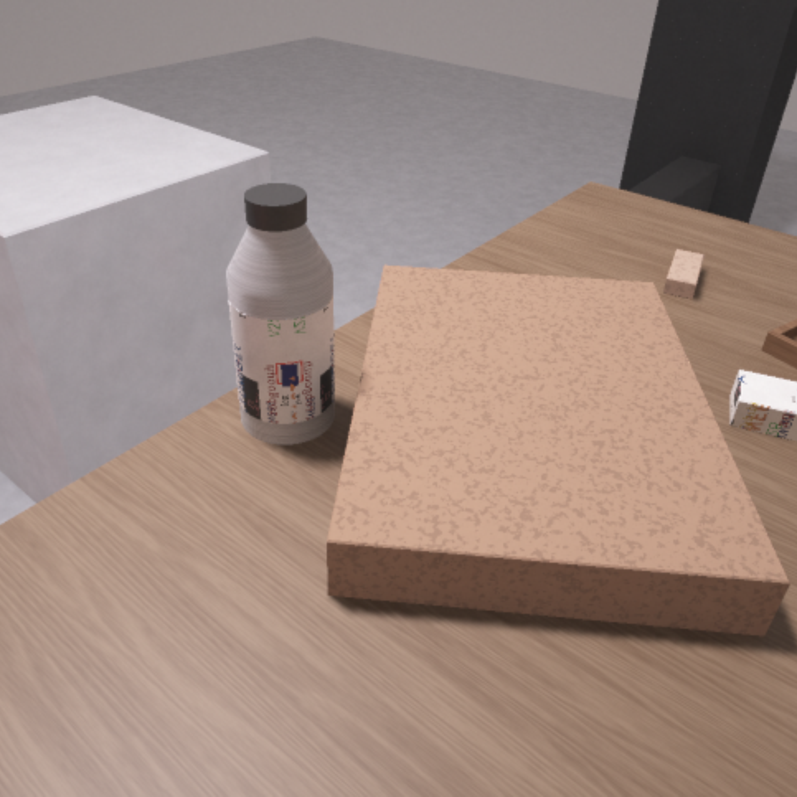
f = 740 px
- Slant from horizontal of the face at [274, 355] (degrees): 90
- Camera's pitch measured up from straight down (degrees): 53
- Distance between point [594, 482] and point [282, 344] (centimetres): 16
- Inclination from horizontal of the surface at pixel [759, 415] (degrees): 89
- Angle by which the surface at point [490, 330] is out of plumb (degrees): 90
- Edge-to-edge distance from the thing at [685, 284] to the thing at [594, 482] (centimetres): 6
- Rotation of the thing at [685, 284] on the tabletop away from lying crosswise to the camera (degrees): 65
